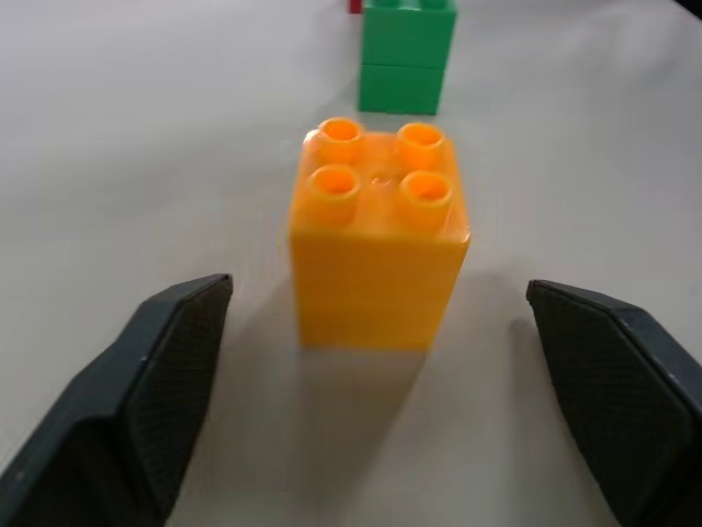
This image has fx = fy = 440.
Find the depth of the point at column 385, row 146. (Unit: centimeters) approx. 9.1 cm
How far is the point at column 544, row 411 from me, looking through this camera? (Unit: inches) approx. 3.5 in
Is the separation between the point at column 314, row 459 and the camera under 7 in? yep
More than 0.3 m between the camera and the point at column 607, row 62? nope
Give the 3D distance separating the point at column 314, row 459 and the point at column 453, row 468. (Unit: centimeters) approx. 2.7 cm
